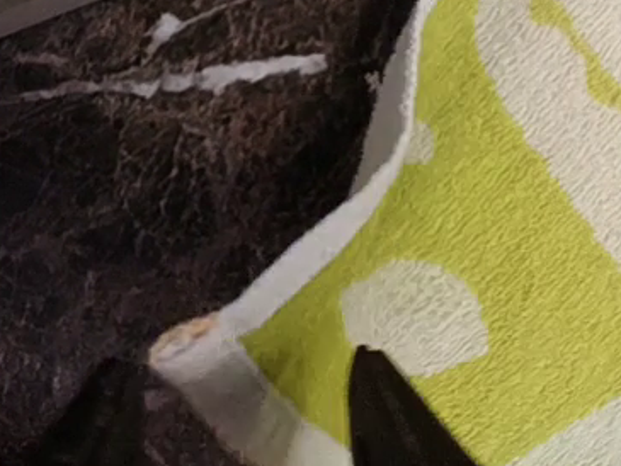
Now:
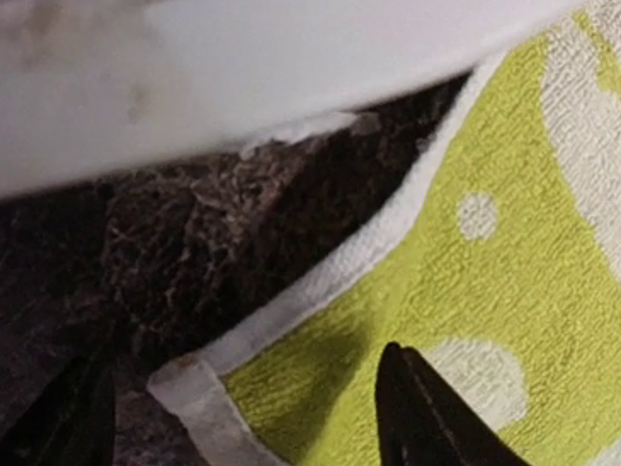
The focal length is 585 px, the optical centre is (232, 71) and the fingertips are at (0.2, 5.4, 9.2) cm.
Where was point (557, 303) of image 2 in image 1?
[508, 234]
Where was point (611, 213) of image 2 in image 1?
[566, 147]
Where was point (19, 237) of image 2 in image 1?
[59, 160]
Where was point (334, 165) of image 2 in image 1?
[288, 98]
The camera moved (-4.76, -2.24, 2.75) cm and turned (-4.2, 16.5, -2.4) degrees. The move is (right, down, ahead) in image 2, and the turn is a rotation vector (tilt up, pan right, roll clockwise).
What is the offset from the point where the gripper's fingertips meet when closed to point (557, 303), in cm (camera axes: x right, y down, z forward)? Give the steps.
In image 1: (508, 234)
Lens distortion: too large to triangulate
Depth ≈ 11.3 cm
Right of the camera ≈ 7.5 cm
Down from the camera ≈ 5.3 cm
Offset = (right, down, depth) − fingertips = (7.5, 5.3, 11.3) − (0.2, 5.4, 9.2) = (7.3, -0.1, 2.1) cm
Would the fingertips close on that exact spot? no
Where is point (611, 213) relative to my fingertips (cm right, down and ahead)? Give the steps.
In image 1: (566, 147)
Lens distortion: too large to triangulate
Depth ≈ 11.4 cm
Right of the camera ≈ 8.9 cm
Down from the camera ≈ 3.3 cm
Offset = (right, down, depth) − fingertips = (8.9, 3.3, 11.4) − (0.2, 5.4, 9.2) = (8.7, -2.1, 2.2) cm
Would the fingertips close on that exact spot? no
